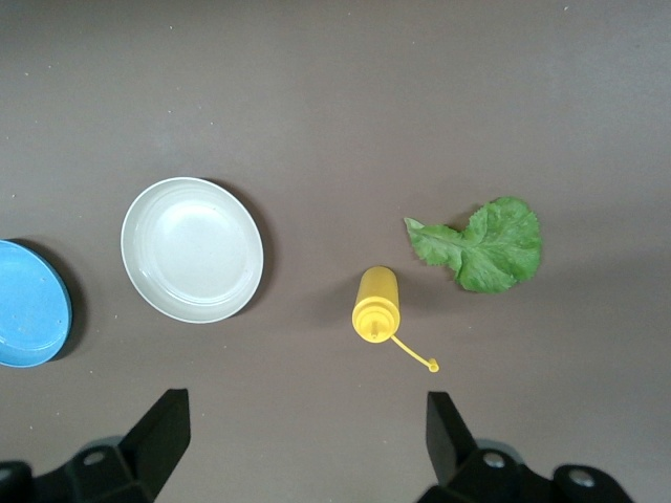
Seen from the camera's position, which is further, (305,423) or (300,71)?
(305,423)

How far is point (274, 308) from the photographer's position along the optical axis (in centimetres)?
56.3

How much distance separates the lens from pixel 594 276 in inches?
19.59

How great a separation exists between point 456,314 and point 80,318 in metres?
0.549

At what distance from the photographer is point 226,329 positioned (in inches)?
22.79

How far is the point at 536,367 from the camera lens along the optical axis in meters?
0.533

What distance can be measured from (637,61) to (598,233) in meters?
0.193

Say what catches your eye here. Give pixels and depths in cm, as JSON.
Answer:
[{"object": "green lettuce leaf", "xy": [482, 246], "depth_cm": 49.7}, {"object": "yellow squeeze bottle", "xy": [376, 304], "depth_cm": 39.7}, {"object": "beige plate", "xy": [191, 250], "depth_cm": 55.2}, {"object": "blue plate", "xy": [26, 304], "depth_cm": 59.3}]

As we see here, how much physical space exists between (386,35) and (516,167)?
0.218m

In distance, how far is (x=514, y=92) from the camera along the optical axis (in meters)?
0.464

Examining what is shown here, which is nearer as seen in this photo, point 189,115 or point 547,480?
point 547,480

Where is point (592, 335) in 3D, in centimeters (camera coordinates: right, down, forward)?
(32.6, 10.5, 51.4)

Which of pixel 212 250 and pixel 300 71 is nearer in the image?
pixel 300 71

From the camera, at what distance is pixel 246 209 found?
53.6 centimetres

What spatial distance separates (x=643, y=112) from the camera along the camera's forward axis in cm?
45.2

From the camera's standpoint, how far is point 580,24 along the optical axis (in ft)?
1.449

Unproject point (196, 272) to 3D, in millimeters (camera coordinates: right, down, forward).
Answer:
(-195, 27, 559)

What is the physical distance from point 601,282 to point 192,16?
60.1cm
